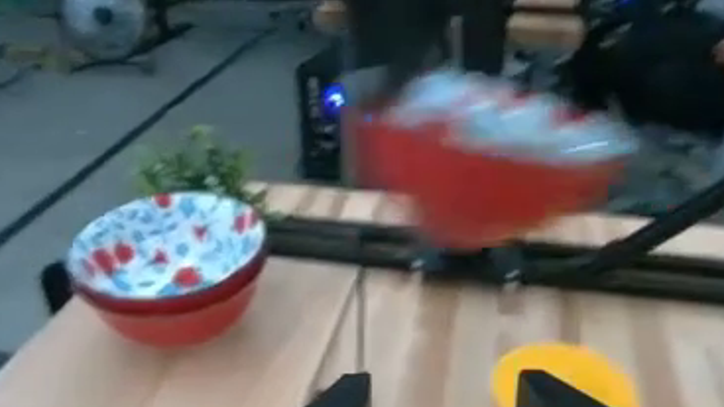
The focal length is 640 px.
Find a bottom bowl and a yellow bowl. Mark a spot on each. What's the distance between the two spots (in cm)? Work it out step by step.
Bottom bowl: at (187, 327), depth ≈ 36.7 cm
Yellow bowl: at (604, 378), depth ≈ 55.1 cm
Difference in the image plane ≈ 30.7 cm
Depth difference = 55.1 − 36.7 = 18.4 cm
Distance = √(difference in the image plane² + depth difference²) = √(30.7² + 18.4²) = 35.8 cm
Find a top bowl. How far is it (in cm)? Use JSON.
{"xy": [166, 254], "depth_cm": 44.1}
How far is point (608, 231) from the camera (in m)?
0.84
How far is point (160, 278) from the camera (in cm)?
43.2
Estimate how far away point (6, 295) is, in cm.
207.6
